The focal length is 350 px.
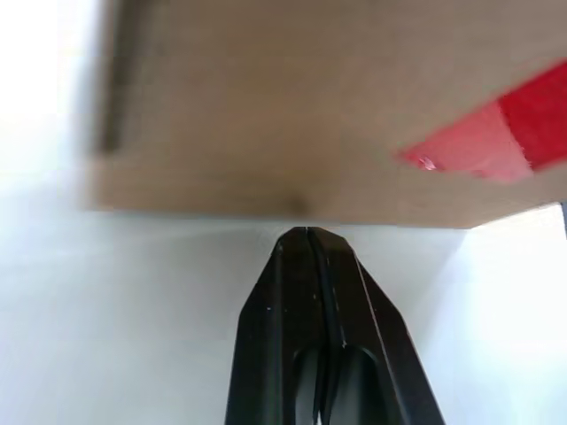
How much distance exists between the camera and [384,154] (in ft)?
0.23

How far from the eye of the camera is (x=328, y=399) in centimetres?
6.3

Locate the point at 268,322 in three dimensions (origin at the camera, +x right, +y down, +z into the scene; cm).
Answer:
(-0.2, 1.9, 6.0)

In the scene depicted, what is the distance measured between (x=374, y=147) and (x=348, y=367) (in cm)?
4.1

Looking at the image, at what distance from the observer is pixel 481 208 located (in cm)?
11.2

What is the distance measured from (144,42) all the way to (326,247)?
5.0cm

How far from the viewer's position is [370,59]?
55 mm

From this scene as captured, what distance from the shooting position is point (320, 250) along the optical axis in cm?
7.4

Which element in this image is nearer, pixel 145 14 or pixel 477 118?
pixel 145 14

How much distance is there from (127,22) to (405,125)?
1.91 inches

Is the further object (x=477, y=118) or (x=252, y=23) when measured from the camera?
(x=477, y=118)

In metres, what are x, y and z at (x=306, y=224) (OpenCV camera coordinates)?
(0.007, 0.003, 0.101)

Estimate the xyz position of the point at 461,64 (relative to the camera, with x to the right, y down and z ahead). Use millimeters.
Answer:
(29, -25, 57)

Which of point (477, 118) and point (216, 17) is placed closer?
point (216, 17)

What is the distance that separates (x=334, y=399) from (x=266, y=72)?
58 mm

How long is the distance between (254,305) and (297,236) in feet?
0.06

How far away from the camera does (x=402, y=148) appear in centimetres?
7.0

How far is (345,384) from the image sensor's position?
0.197ft

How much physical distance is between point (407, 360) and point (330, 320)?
0.046 feet

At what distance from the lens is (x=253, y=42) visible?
5.0 centimetres

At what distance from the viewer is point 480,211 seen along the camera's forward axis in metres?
0.11
